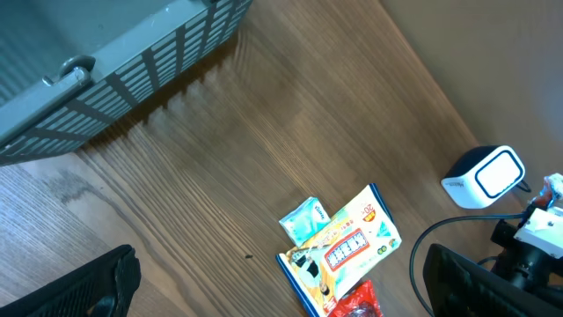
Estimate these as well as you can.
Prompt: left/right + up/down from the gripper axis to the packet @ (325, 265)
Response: 7.4 centimeters right and 30.4 centimeters down

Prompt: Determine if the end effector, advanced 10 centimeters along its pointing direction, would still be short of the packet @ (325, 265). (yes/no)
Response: yes

